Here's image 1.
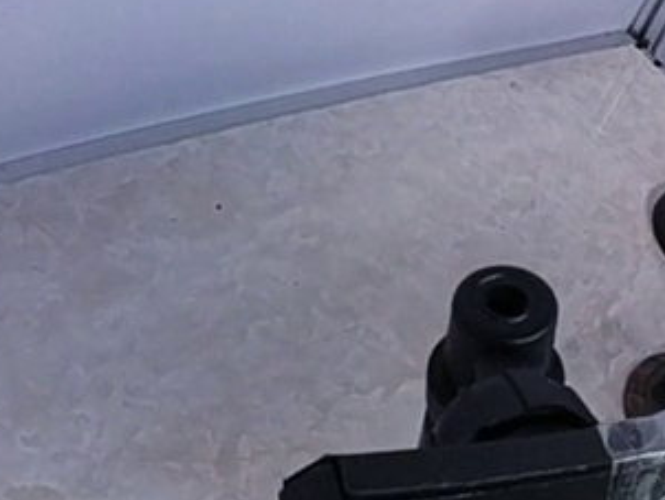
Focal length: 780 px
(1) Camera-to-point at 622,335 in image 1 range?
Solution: 489 millimetres
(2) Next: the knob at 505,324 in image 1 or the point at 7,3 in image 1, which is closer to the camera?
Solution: the knob at 505,324 in image 1
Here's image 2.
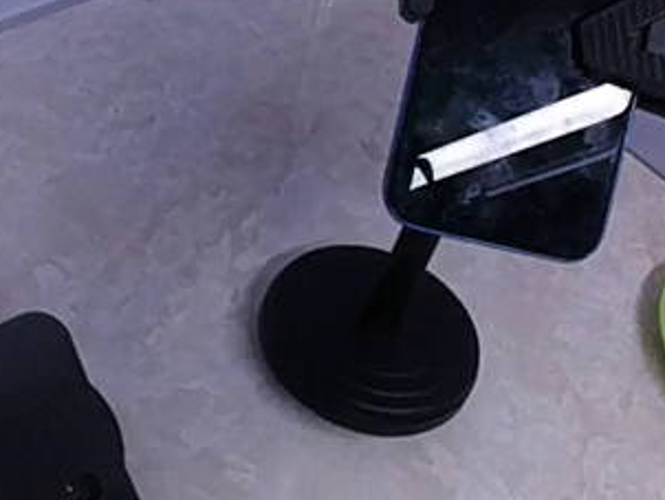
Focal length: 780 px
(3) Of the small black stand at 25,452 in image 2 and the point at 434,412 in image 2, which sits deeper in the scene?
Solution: the point at 434,412 in image 2
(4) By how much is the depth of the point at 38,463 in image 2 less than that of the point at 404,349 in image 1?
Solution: 168 millimetres
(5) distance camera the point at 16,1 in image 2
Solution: 526 millimetres
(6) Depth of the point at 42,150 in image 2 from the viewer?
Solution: 434 millimetres
